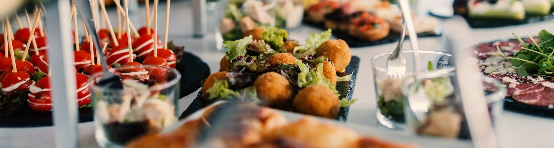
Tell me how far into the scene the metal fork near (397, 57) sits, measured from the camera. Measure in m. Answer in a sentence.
The photo places the metal fork near (397, 57) at a depth of 0.601 m.
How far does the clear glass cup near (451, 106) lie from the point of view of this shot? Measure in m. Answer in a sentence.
From the lens, the clear glass cup near (451, 106) is about 0.485 m away.
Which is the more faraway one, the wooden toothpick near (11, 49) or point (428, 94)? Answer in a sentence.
Comparing the wooden toothpick near (11, 49) with point (428, 94), the object at greater depth is the wooden toothpick near (11, 49).
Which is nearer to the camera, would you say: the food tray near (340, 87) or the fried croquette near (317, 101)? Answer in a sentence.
Between the fried croquette near (317, 101) and the food tray near (340, 87), the nearer to the camera turns out to be the fried croquette.
